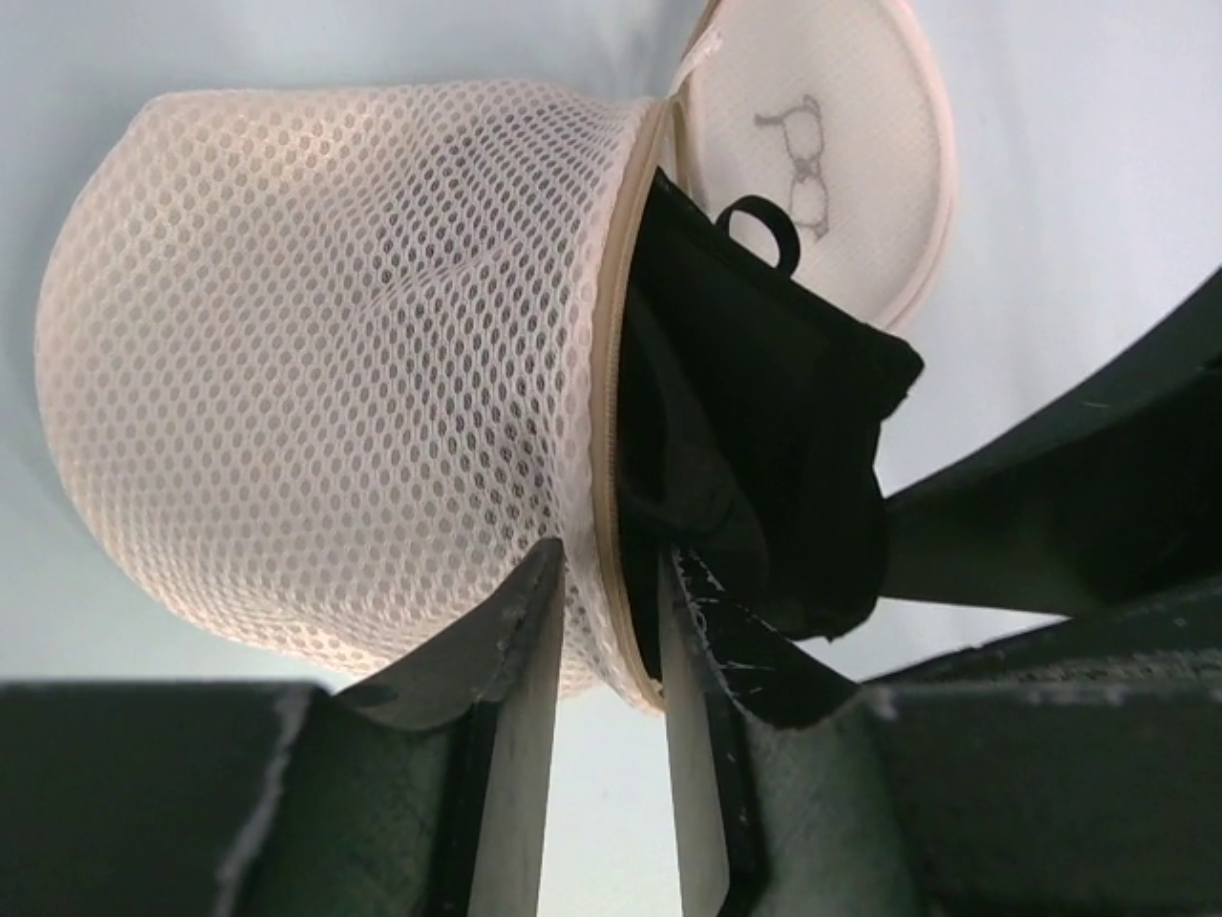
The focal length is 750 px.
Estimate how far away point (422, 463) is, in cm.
15.8
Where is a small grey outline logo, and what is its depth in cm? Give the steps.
Location: (799, 123)
Endpoints: (785, 108), (830, 226)
Span in pixels = √((830 − 785)² + (226 − 108)²) = 126 px
Actual span ≈ 5.0 cm
Depth = focal length × actual span / span in pixels = 750 × 5.0 / 126 = 29.8 cm
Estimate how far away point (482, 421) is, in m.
0.152
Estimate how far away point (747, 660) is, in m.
0.086
